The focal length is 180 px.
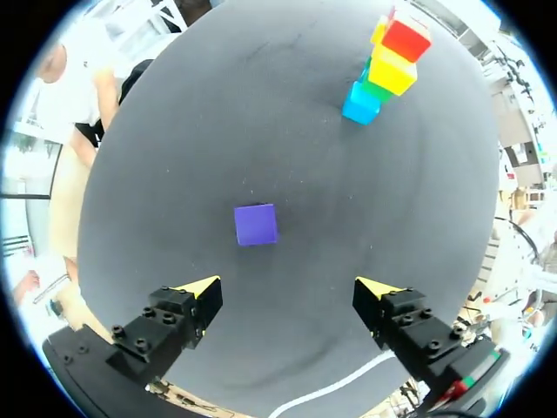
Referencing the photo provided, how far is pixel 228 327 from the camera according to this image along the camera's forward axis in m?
0.17

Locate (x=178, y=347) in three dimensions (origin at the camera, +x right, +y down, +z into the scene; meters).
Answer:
(-0.044, 0.055, 0.050)

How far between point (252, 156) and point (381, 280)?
7.41 inches

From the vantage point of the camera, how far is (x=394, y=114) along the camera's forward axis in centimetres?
17.0

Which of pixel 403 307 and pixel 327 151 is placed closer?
pixel 403 307

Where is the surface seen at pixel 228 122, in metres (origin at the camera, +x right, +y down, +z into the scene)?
(-0.060, -0.093, 0.166)

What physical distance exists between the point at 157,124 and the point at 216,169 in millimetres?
110

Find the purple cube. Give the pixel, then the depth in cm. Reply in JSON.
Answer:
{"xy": [256, 225], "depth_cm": 14.0}

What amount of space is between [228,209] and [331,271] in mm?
116

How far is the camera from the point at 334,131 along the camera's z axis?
16.9cm

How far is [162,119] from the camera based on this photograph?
16.3 centimetres

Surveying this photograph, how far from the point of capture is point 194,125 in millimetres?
165

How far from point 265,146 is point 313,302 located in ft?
0.54

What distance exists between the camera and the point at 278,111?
0.17 meters

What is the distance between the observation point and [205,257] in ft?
0.55

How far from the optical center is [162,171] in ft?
0.54

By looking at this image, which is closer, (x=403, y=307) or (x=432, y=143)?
(x=403, y=307)

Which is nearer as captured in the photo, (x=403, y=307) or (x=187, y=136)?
(x=403, y=307)
